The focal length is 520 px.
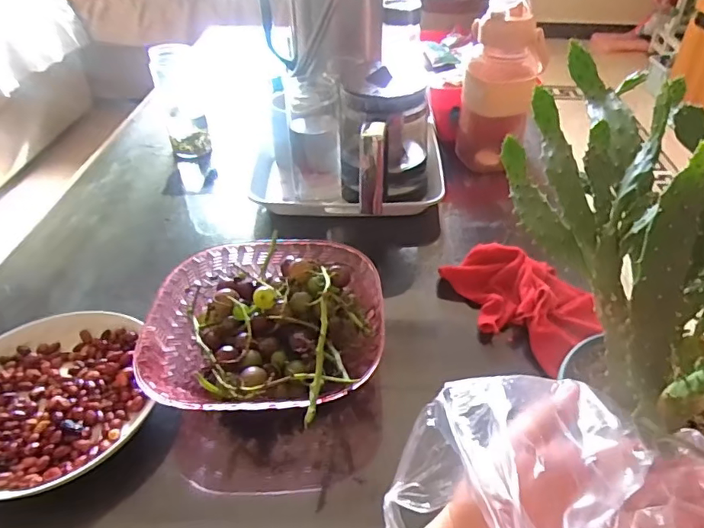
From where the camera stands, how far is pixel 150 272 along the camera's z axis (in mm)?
707

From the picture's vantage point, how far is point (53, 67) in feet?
5.752

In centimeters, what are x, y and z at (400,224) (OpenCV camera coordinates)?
(7.8, -6.3, 82.6)

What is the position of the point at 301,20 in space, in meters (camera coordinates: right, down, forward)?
(-0.078, -0.386, 0.828)

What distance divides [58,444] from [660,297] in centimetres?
48.8

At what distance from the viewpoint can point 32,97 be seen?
1.693m

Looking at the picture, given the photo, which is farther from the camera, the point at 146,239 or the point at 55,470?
the point at 146,239

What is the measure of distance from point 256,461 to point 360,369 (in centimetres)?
15.4

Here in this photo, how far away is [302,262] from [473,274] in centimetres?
21.6

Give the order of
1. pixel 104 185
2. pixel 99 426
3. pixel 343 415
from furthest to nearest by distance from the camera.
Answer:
pixel 104 185
pixel 343 415
pixel 99 426

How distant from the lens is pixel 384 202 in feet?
2.361

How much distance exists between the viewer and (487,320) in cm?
57.3

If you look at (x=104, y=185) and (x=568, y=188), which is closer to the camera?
(x=568, y=188)

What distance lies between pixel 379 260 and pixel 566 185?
527 millimetres

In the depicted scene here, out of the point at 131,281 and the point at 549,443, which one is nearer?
the point at 549,443

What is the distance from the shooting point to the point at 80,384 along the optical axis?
0.526 m

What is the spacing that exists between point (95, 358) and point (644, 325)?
51.0 centimetres

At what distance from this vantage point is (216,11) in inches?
74.98

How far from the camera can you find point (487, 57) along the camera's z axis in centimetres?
77.4

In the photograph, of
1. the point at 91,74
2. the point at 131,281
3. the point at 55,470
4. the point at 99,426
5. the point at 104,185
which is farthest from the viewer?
the point at 91,74

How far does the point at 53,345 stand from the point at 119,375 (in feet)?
0.343

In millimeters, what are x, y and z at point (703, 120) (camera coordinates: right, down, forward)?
(167, -68, 235)

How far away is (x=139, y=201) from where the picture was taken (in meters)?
0.850
